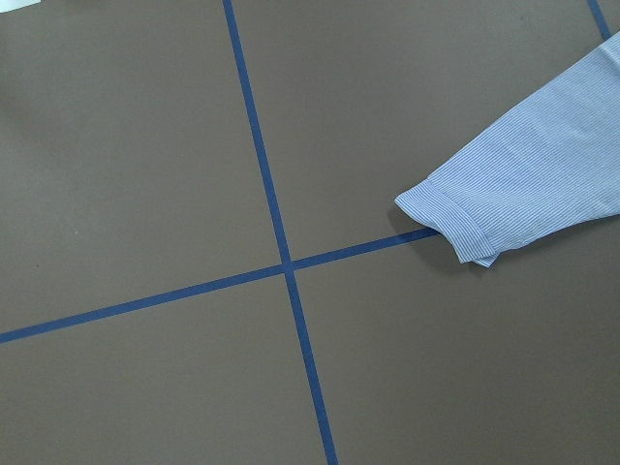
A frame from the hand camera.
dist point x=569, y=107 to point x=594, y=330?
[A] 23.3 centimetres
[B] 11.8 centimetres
[A] 23.3 centimetres

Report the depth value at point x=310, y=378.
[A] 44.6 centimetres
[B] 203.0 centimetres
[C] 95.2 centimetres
[A] 44.6 centimetres

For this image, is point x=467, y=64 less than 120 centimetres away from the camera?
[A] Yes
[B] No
[A] Yes

